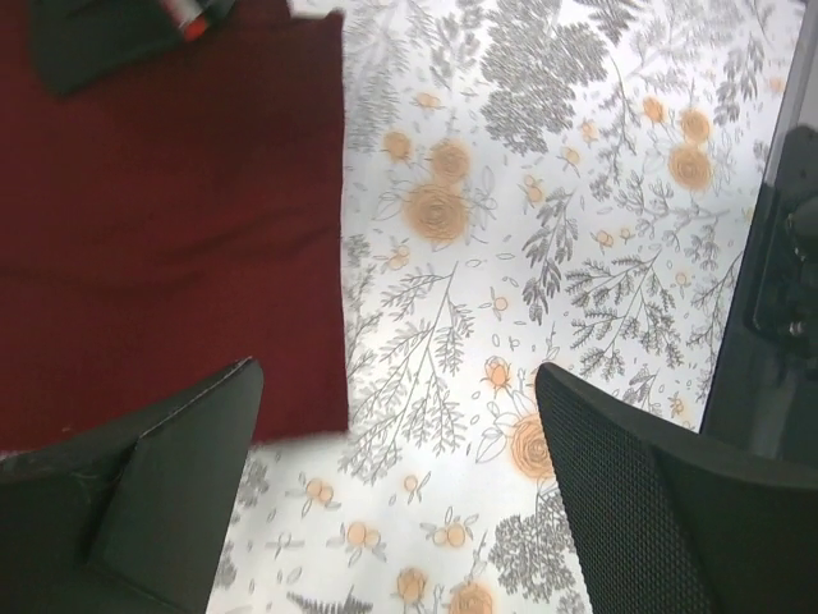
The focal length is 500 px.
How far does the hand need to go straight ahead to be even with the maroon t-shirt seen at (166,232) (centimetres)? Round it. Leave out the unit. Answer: 14
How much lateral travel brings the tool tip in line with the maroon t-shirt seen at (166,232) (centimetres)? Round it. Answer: left: 14
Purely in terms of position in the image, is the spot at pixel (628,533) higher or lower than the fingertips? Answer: lower
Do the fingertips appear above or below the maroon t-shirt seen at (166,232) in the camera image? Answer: below
